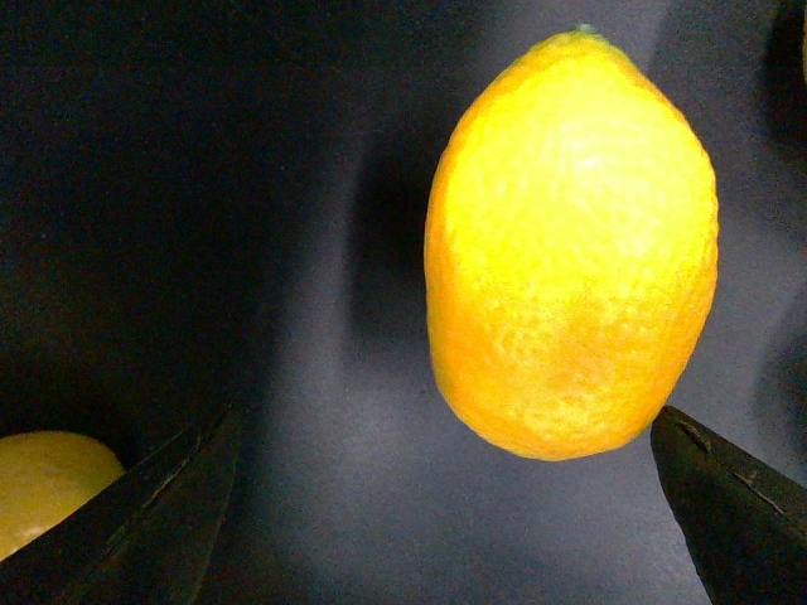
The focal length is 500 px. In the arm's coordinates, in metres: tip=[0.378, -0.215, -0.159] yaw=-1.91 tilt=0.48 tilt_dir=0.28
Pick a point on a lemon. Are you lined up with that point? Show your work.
Lemon: pixel (575, 246)
Spot straight below the gripper: (443, 420)
Gap right in the image ≈ 0.023 m
Gap up in the image ≈ 0.035 m
Image right, in the arm's axes = (cos(yaw), sin(yaw)) = (cos(-1.91), sin(-1.91)) = (-0.333, -0.943)
Image up, in the arm's axes = (-sin(yaw), cos(yaw)) = (0.943, -0.333)
Move = gap right · image right + gap up · image up = 0.023 · (-0.333, -0.943) + 0.035 · (0.943, -0.333) = (0.025, -0.033) m
New position = tip + move = (0.378, -0.215) + (0.025, -0.033) = (0.403, -0.248) m
Length of the move = √(0.025² + (-0.033)²) = 0.041 m
Lined up (within 0.02 m)? 0.041 ≥ 0.02, so no
